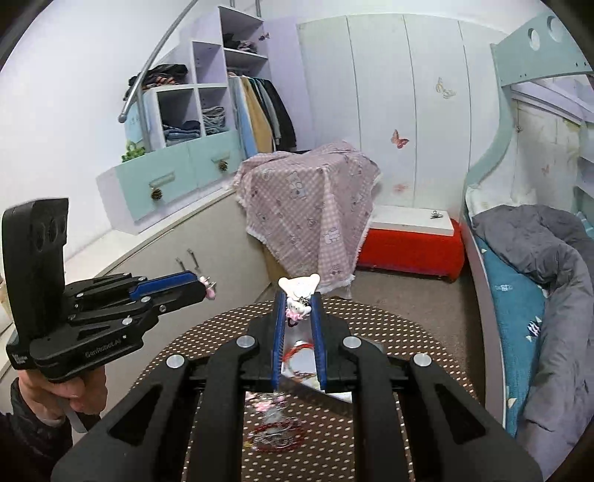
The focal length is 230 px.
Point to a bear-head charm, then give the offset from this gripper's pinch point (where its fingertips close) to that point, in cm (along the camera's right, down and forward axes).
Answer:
(299,293), offset (0.1, -0.6, 0.4)

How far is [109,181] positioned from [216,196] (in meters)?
0.52

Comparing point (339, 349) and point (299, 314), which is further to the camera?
point (299, 314)

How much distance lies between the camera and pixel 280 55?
4.019 ft

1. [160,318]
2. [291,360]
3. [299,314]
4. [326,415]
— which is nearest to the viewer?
[299,314]

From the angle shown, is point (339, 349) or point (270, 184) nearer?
point (339, 349)

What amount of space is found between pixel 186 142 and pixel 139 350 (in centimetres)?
90.7

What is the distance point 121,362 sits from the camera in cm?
58.0

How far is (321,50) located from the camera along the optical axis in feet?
3.85

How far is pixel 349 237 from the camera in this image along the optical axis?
1184mm

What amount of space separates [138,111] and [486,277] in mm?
1683

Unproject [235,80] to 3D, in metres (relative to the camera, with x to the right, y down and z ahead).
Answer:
(-0.346, -0.927, 1.039)

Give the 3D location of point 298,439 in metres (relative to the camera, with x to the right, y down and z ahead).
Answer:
(0.003, 0.252, 0.212)

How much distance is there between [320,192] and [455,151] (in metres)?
1.04

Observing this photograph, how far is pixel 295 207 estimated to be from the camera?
106.6 centimetres

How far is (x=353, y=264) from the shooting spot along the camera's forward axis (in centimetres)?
132.8

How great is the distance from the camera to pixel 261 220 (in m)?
1.20

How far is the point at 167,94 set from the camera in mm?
777
